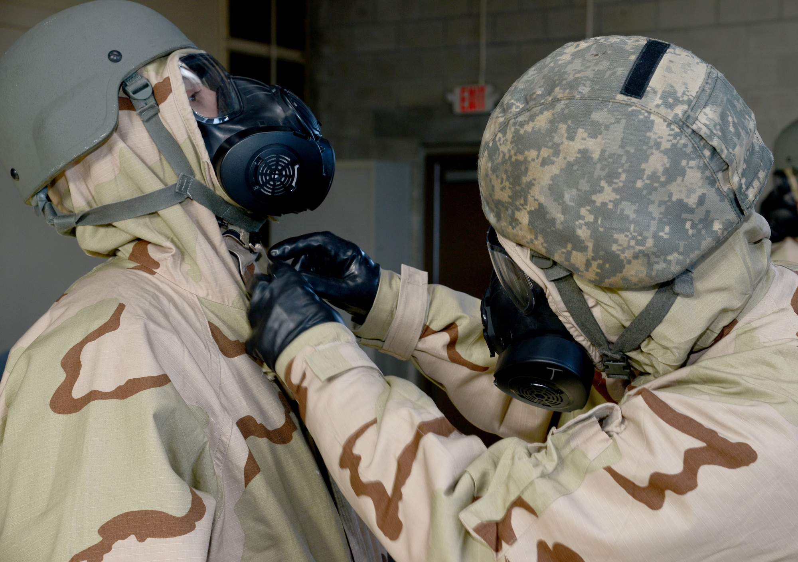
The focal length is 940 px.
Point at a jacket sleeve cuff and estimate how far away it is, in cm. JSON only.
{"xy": [399, 313], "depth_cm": 111.8}
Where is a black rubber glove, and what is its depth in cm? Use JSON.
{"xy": [282, 311], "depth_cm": 87.5}
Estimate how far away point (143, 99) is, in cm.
91.1
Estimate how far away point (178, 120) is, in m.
0.916
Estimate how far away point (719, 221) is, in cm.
77.7
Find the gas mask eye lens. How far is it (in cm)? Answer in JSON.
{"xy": [510, 274], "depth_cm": 90.7}
